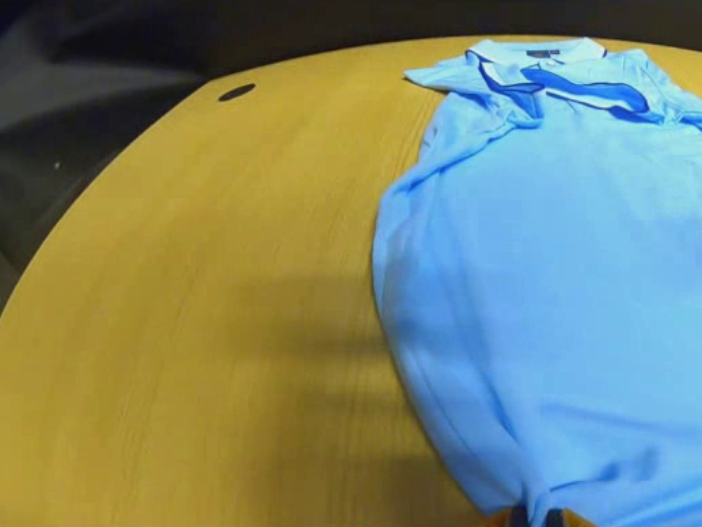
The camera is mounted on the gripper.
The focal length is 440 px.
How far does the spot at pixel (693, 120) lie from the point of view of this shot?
0.255 m

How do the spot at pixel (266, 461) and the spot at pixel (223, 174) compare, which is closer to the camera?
the spot at pixel (266, 461)

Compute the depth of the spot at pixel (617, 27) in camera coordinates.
0.462 m

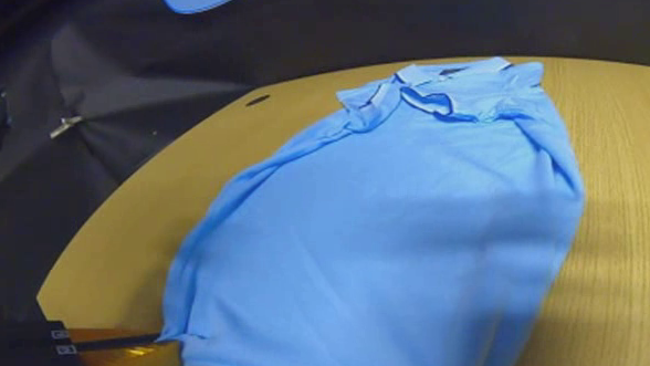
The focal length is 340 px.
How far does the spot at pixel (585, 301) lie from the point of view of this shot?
0.118 m

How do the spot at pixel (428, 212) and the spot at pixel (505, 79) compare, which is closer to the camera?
the spot at pixel (428, 212)

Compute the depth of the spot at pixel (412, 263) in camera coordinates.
0.186 m

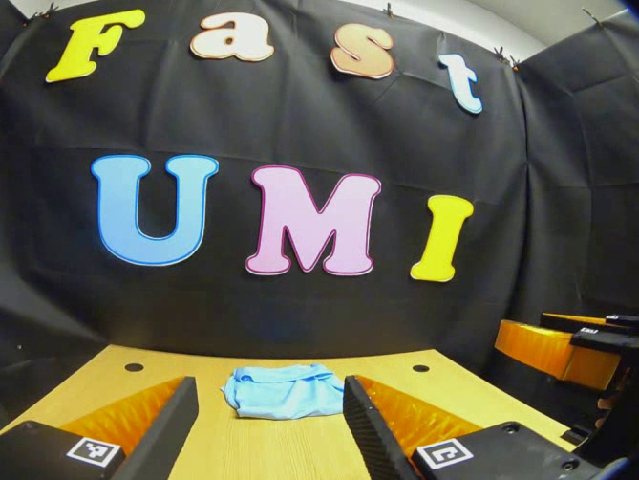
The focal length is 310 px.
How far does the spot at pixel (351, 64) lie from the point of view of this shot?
0.811 m

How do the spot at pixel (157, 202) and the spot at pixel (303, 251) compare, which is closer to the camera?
the spot at pixel (157, 202)

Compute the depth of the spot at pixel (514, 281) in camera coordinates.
0.978 m

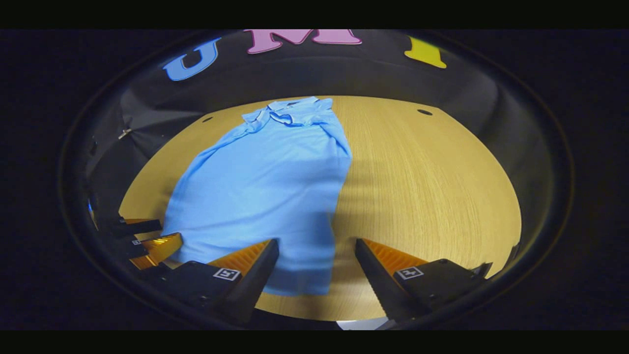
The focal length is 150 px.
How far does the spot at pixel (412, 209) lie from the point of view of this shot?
0.160 m

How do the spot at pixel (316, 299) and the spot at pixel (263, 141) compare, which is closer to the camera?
the spot at pixel (316, 299)

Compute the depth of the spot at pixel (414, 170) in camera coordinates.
0.201 m

